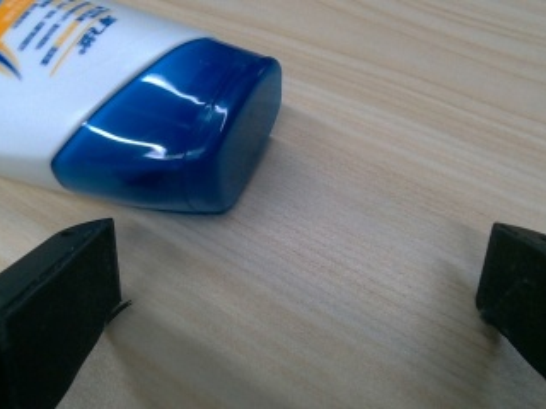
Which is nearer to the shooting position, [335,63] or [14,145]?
[14,145]

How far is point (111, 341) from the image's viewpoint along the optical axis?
91 mm

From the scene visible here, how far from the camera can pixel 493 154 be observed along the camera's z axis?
0.394ft

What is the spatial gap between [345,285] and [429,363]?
0.088ft

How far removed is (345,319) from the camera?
3.75 inches

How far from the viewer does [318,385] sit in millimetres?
88

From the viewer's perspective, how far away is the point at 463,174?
0.381 ft

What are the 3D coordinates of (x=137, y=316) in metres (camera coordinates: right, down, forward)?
(-0.035, 0.029, 0.094)

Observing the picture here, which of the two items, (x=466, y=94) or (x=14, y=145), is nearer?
(x=14, y=145)

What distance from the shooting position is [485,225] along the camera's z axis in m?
0.11

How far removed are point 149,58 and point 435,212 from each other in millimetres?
88

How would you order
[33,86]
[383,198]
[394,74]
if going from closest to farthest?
[33,86]
[383,198]
[394,74]

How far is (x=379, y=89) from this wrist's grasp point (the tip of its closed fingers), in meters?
0.06

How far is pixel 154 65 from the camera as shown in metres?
0.08

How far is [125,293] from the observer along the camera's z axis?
3.80 inches

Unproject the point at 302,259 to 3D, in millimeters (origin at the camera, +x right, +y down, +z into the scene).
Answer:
(8, 15, 102)

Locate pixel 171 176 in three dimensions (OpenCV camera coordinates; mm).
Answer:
(-23, -6, 83)

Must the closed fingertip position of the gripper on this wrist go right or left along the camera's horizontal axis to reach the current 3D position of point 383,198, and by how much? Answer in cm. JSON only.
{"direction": "right", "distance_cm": 2.8}

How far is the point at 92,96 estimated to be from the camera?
82mm

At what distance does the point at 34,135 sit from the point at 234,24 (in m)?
0.09

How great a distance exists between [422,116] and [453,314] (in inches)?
2.57

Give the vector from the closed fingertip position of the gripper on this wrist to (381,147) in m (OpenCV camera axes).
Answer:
(0.030, -0.025, 0.007)

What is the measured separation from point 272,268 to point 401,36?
10.6cm

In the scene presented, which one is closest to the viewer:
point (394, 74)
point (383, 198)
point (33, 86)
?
point (33, 86)

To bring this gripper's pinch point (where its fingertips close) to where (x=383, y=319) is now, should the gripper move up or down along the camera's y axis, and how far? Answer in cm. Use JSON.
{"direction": "down", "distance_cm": 2.3}

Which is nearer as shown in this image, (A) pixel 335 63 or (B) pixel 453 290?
(B) pixel 453 290
